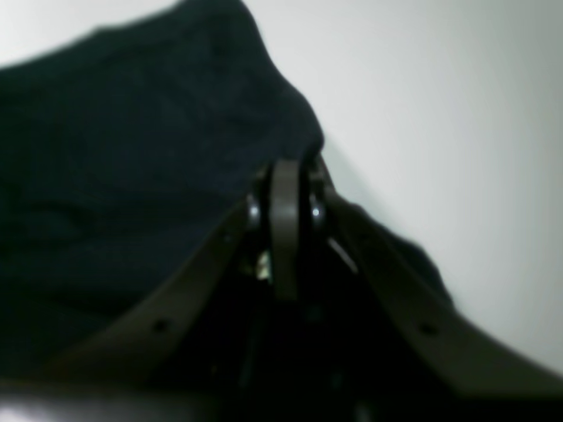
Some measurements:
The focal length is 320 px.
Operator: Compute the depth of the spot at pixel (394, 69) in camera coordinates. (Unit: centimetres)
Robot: 18.3
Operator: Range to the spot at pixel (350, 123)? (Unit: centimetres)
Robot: 17.3
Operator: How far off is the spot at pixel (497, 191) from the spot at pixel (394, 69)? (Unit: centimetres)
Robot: 8.9
